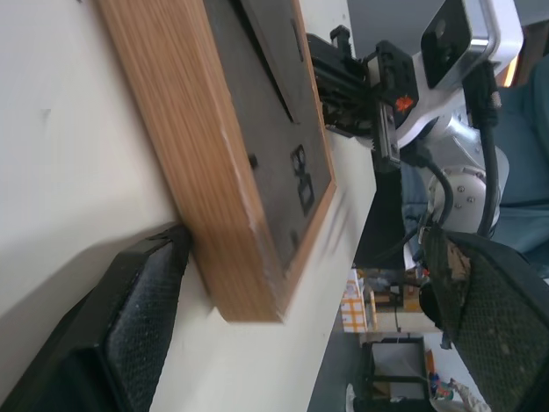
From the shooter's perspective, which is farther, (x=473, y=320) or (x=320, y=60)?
(x=320, y=60)

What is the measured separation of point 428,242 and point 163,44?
0.282 feet

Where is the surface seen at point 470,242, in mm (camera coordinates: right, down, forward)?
(45, 8, 79)

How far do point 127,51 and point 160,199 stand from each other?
0.127 ft

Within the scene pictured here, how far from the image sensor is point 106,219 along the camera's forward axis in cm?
8.3

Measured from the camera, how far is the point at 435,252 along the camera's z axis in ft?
0.305

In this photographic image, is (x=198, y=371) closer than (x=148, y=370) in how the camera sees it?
No

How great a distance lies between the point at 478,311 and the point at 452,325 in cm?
1.2

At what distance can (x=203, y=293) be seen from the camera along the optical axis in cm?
11.3

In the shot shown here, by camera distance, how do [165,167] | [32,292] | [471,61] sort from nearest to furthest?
[32,292] < [165,167] < [471,61]

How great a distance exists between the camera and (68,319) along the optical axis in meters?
0.063

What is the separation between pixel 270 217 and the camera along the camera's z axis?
0.340ft

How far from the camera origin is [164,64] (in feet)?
0.271

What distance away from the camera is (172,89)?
0.084 metres

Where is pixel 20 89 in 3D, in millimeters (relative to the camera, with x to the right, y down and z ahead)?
(-49, -22, 66)

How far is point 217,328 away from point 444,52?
0.187m

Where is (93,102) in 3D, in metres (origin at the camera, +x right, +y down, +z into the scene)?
(-0.042, -0.024, 0.080)

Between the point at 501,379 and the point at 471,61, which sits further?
the point at 471,61

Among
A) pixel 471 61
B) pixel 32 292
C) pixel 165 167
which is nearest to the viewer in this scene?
pixel 32 292

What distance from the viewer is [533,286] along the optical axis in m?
0.064

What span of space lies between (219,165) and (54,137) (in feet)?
0.118

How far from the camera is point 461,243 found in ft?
0.266

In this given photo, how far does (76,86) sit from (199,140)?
0.029 metres
